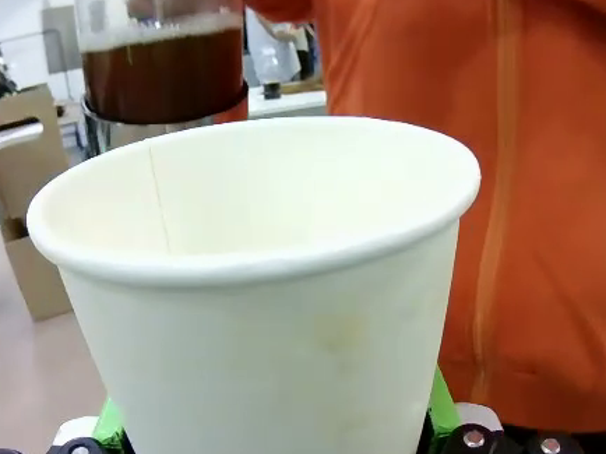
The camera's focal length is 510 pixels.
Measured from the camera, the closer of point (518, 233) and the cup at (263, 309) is the cup at (263, 309).
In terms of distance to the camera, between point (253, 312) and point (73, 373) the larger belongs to point (73, 373).
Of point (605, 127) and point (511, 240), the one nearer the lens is point (605, 127).
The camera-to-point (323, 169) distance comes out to 133 millimeters.
